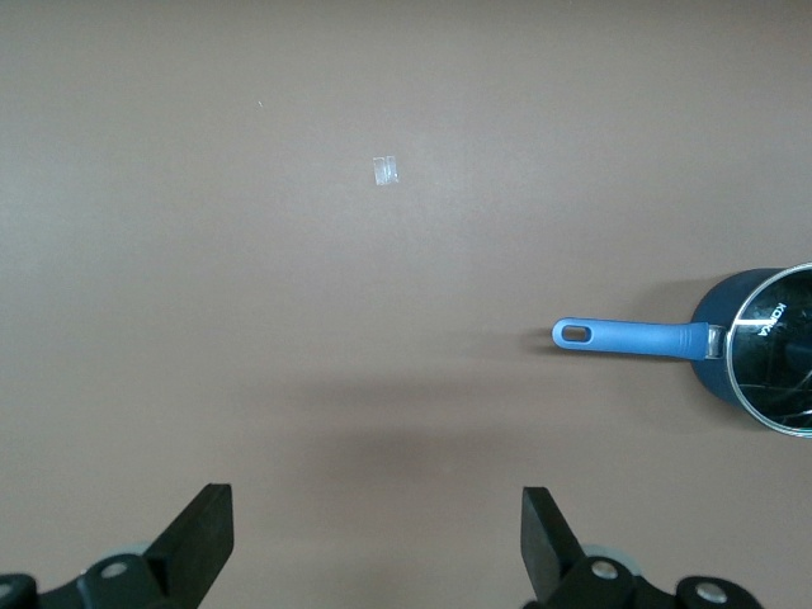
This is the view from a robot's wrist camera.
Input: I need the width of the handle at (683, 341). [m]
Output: 0.029
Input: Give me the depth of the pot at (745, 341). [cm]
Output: 46.8
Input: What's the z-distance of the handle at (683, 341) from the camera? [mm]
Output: 469
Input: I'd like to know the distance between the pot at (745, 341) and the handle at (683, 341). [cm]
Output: 6.0
